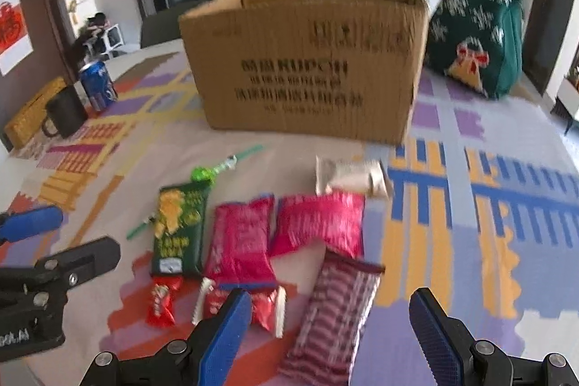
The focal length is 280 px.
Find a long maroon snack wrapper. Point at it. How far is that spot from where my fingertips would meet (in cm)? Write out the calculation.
Where the fingertips would meet: at (332, 292), depth ≈ 12.9 cm
Long maroon snack wrapper: at (322, 355), depth ≈ 15.7 cm
Forward = object depth - fingertip depth = 15.7 - 12.9 = 2.8 cm
Right of the fingertips ≈ -0.6 cm
Down from the fingertips ≈ 5.0 cm
Distance = √(forward² + right² + down²) = √(2.8² + (-0.6)² + 5.0²) = 5.8 cm
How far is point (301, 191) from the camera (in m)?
0.245
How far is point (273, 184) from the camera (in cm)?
25.1
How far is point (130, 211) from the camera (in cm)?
23.6
